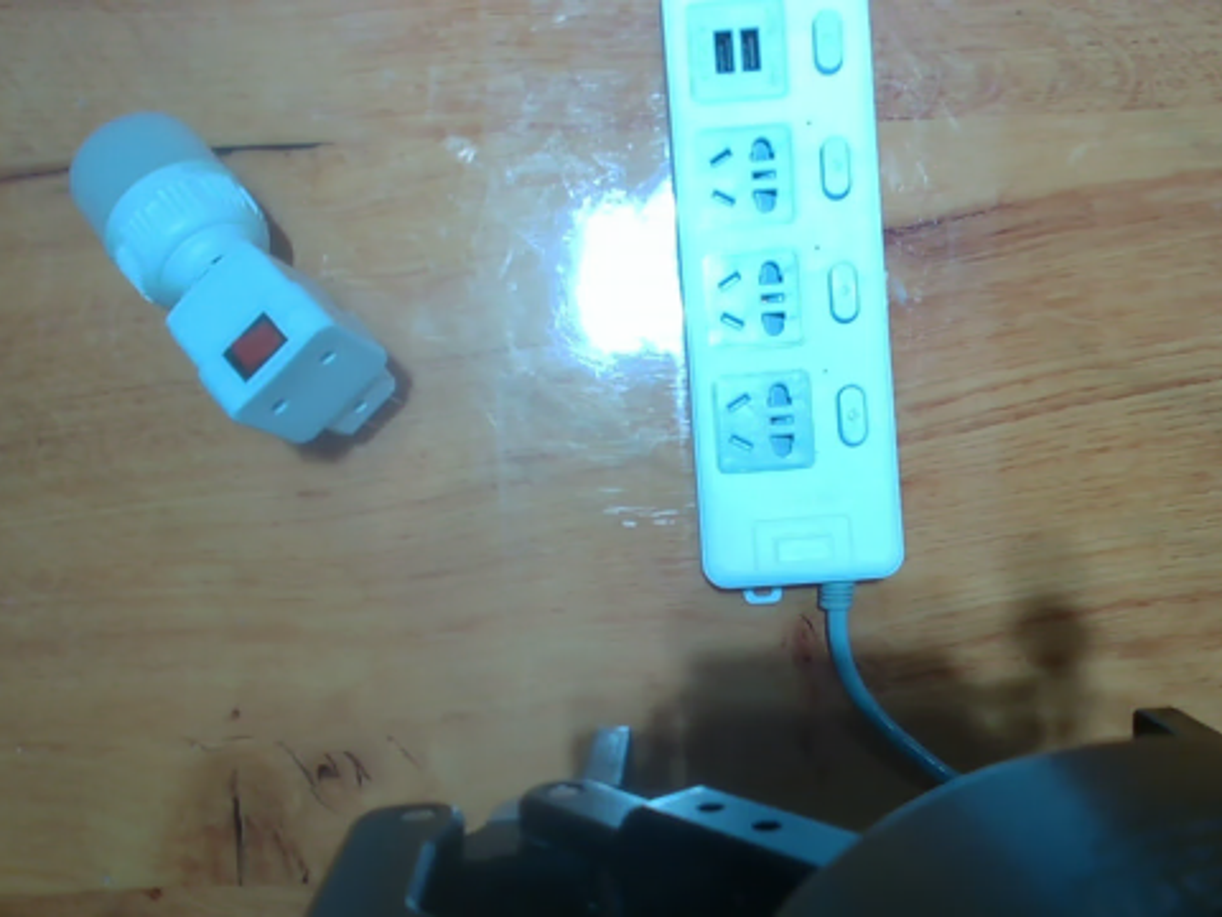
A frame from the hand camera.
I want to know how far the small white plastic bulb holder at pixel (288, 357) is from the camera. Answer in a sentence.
Relative to the camera, the small white plastic bulb holder at pixel (288, 357) sits at a depth of 347 millimeters.
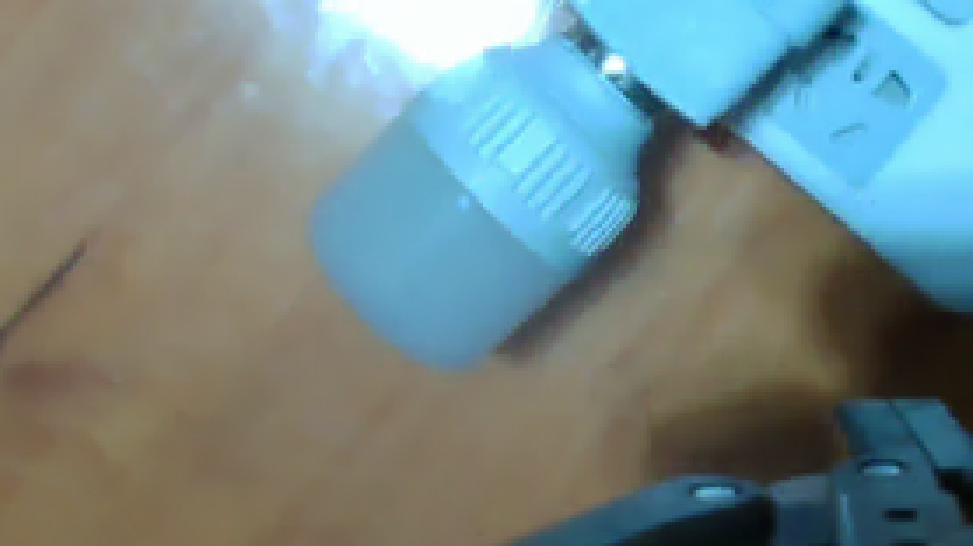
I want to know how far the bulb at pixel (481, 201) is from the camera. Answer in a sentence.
Relative to the camera, the bulb at pixel (481, 201) sits at a depth of 298 millimeters.
